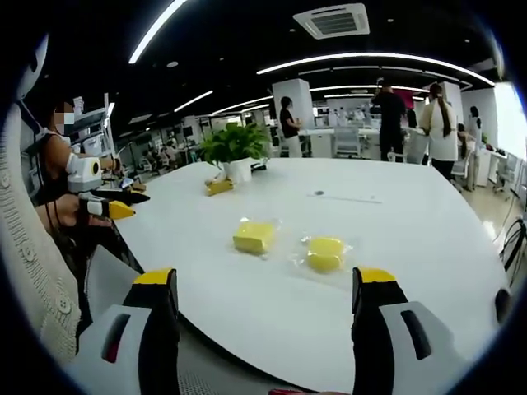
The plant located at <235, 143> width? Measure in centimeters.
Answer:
19.0
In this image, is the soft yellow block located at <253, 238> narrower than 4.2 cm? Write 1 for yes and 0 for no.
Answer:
0
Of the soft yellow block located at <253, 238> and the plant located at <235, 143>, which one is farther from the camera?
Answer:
plant
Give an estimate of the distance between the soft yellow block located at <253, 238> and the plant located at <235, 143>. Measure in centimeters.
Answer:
52.8
